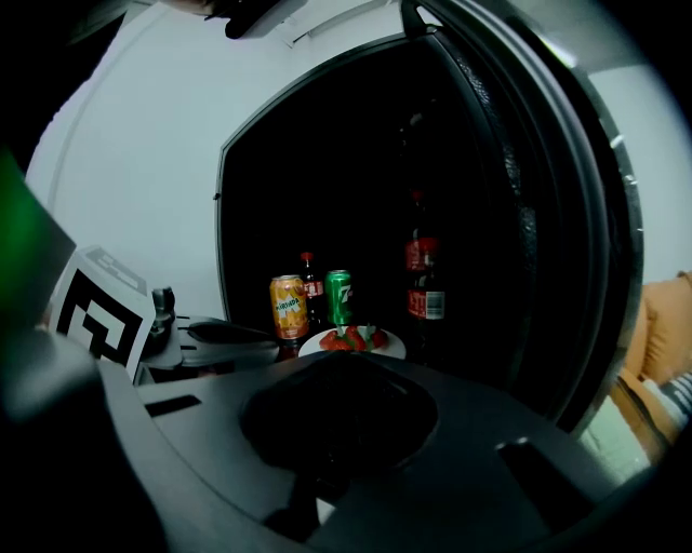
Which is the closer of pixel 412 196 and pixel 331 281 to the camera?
pixel 412 196

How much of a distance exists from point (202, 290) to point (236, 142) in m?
0.437

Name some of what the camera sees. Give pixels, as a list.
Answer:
- fridge door [561,215]
- plate [386,349]

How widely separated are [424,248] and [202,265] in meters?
0.580

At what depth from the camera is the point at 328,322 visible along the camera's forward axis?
0.337 metres

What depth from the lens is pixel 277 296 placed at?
0.841 ft

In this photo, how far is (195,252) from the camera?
0.388m

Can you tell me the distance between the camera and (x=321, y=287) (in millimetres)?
327

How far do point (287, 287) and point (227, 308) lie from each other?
10.1 centimetres

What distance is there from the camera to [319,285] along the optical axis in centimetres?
32.3

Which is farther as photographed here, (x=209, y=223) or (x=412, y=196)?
(x=209, y=223)

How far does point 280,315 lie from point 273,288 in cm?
4.7

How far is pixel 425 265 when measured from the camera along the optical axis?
0.589 feet

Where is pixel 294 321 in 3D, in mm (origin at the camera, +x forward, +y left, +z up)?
(264, 89, -80)

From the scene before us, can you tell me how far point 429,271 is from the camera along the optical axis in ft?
0.572

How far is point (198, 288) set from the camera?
0.396 metres

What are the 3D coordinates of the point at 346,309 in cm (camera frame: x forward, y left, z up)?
(31.5, 0.1, -6.9)
